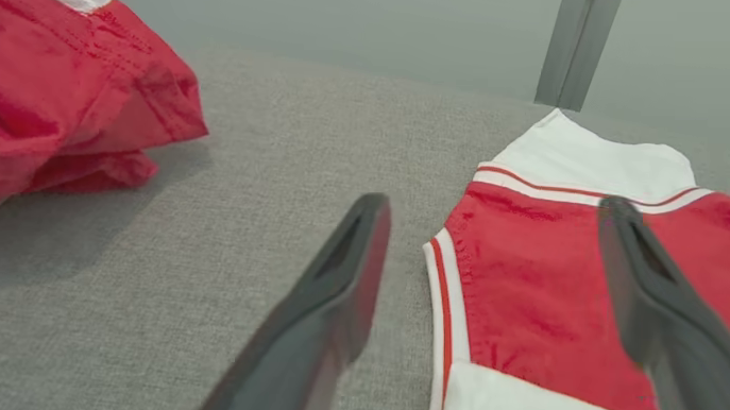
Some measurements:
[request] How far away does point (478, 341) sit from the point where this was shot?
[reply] 22.0 cm
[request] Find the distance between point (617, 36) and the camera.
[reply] 66.4 cm
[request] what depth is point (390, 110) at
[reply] 38.7 cm
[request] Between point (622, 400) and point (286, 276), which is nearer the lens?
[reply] point (622, 400)
